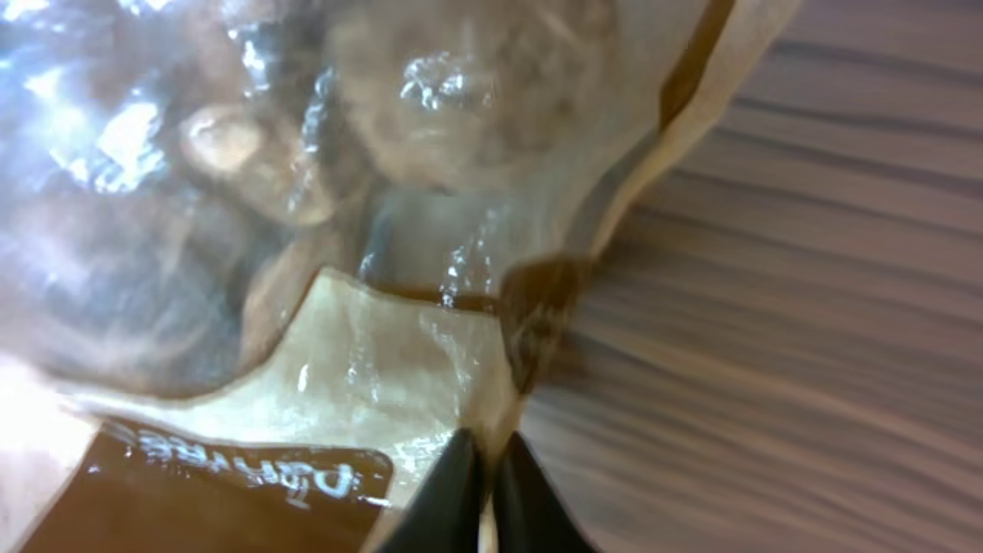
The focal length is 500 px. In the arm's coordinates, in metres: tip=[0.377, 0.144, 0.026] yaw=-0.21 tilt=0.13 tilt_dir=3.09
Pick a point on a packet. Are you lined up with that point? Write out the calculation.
Packet: at (332, 344)
Spot straight below the gripper: (504, 356)
Gap right in the image: about -0.043 m
Gap up in the image: about 0.002 m
Image right, in the arm's axes = (cos(yaw), sin(yaw)) = (cos(-0.21), sin(-0.21)) = (0.978, -0.208)
Image up, in the arm's axes = (-sin(yaw), cos(yaw)) = (0.208, 0.978)
Move = gap right * image right + gap up * image up = -0.043 * (0.978, -0.208) + 0.002 * (0.208, 0.978) = (-0.042, 0.011) m
Target = tip + move = (0.377, 0.144) + (-0.042, 0.011) = (0.335, 0.155) m
Distance to move = sqrt((-0.042)^2 + 0.011^2) = 0.043 m
Lined up (within 0.02 m)? 0.043 >= 0.02, so no
